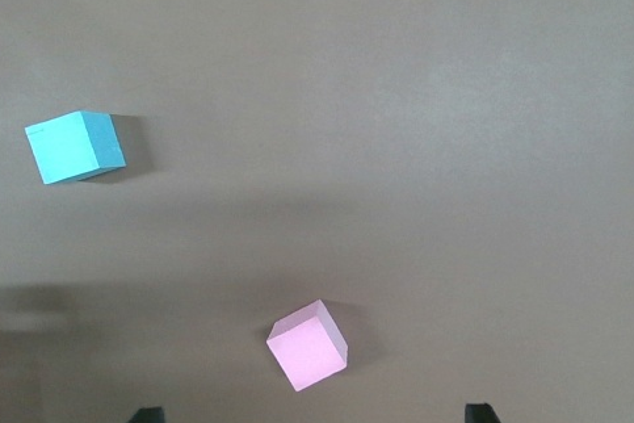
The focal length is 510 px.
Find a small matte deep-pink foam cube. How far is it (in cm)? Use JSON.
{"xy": [309, 346], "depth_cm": 50.7}
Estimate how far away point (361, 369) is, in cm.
57.9
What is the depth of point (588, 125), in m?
0.529
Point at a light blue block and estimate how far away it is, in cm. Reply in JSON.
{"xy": [75, 146], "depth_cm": 49.5}
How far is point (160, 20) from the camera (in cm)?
53.6
